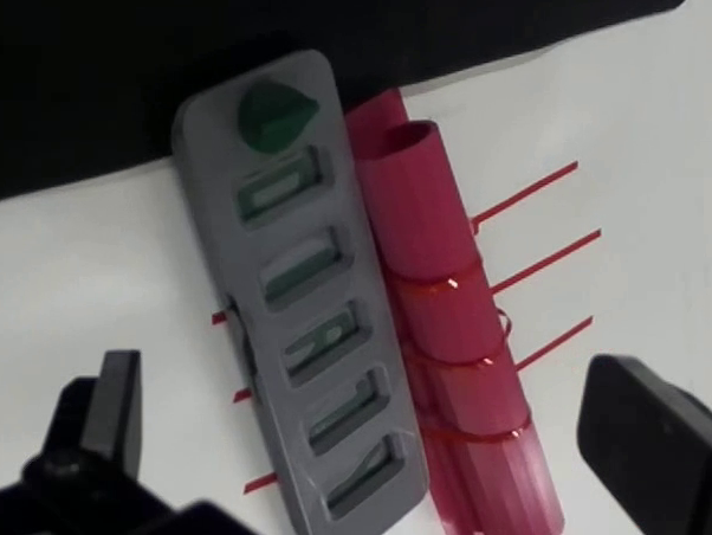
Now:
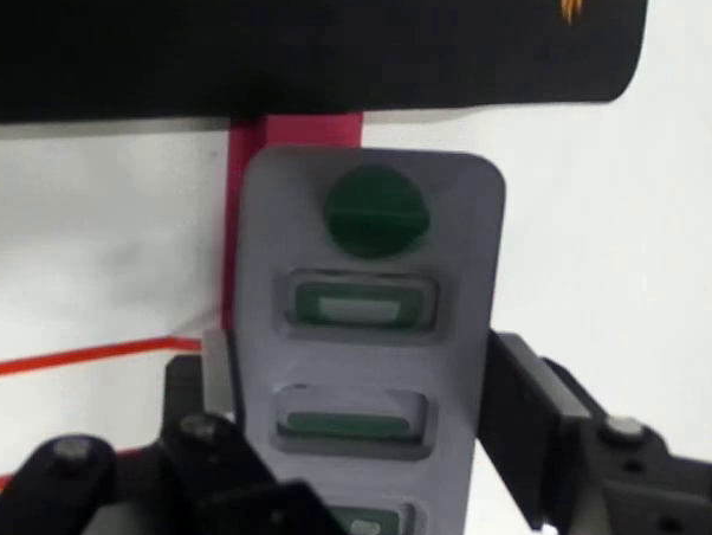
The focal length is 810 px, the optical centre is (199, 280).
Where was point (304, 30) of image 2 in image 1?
[402, 20]
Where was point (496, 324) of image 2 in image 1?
[603, 219]
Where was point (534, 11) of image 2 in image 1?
out of view
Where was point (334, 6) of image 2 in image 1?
out of view
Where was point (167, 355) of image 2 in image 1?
hidden
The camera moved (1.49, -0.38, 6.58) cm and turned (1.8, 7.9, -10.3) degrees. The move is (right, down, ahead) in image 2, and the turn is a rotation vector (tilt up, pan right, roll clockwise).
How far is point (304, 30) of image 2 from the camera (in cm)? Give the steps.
Same point in image 1: (402, 20)
Lens distortion: small
Corrected for the turn = (402, 20) rotated by (-1.8, -7.9, 10.3) degrees = (325, 84)
Shift in y = 84 - 30 = 54 px
Pixels from centre = 84 - 280 = -196 px
Depth = (focal length * move down - pixels from centre * move ahead) / shift = (810 * (-0.38) - (-196) * 6.58) / 54 = (-307.8 - (-1289.68)) / 54 = 981.88 / 54 = 18.2 cm
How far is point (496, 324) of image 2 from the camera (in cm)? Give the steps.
Same point in image 1: (603, 219)
Lens distortion: small
Corrected for the turn = (603, 219) rotated by (-1.8, -7.9, 10.3) degrees = (474, 307)
Shift in x = 474 - 496 = -22 px
Pixels from centre = 474 - 199 = 275 px
Depth = (focal length * move right - pixels from centre * move ahead) / shift = (810 * 1.49 - 275 * 6.58) / (-22) = (1206.9 - 1809.5) / (-22) = -602.6 / (-22) = 27.4 cm
